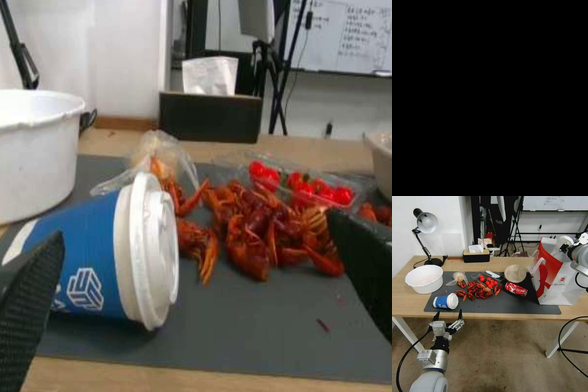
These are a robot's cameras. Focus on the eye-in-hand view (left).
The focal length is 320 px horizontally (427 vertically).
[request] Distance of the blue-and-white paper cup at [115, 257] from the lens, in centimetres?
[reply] 20 cm
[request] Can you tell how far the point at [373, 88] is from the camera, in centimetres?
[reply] 278 cm
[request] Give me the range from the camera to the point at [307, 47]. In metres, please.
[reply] 2.44 m
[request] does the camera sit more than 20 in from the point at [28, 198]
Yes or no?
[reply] no
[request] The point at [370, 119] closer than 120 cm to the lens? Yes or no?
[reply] no
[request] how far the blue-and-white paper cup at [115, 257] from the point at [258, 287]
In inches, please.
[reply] 6 in
